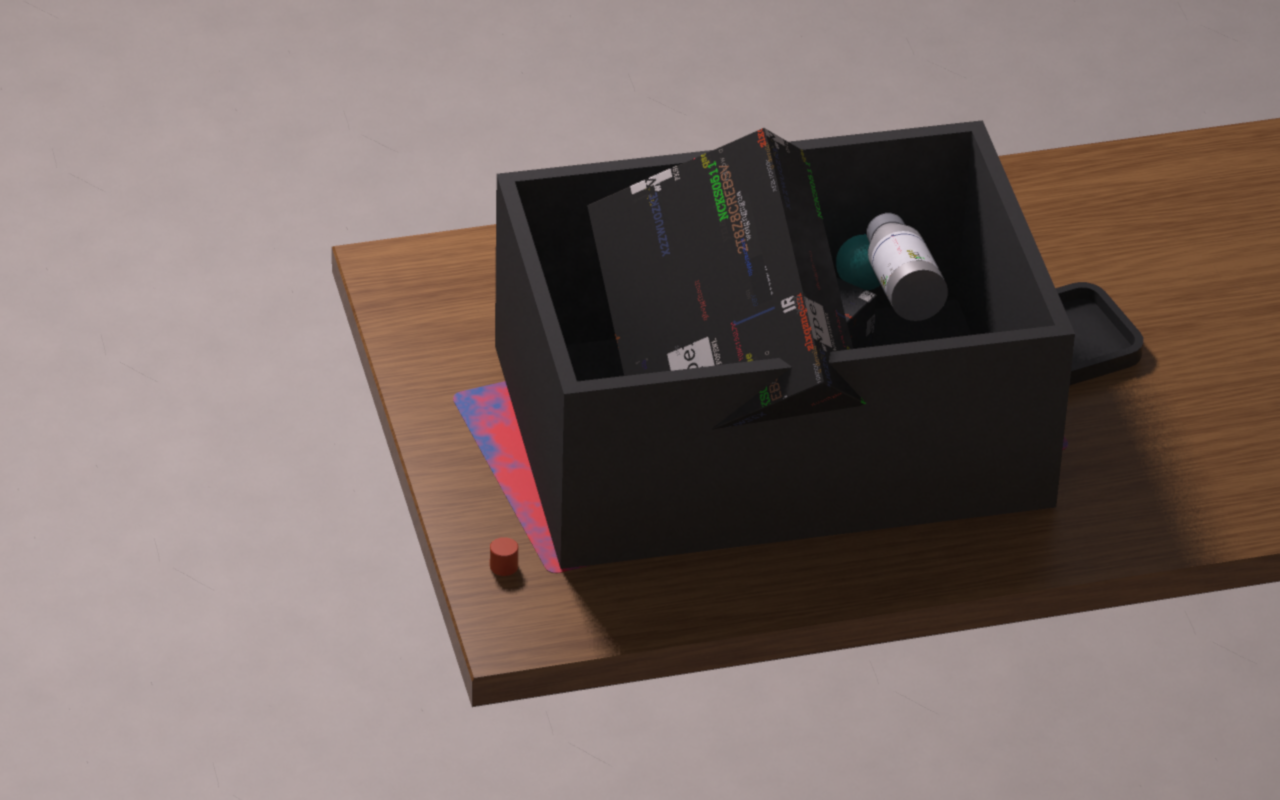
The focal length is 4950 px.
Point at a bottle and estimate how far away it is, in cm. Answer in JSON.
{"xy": [905, 268], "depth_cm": 369.3}
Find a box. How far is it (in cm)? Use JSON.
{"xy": [728, 274], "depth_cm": 362.2}
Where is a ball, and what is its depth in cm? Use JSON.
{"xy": [856, 263], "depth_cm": 378.7}
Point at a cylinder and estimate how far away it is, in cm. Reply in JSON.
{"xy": [504, 556], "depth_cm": 363.6}
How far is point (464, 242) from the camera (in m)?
3.946
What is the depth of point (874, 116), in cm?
525.6
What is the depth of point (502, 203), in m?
3.725
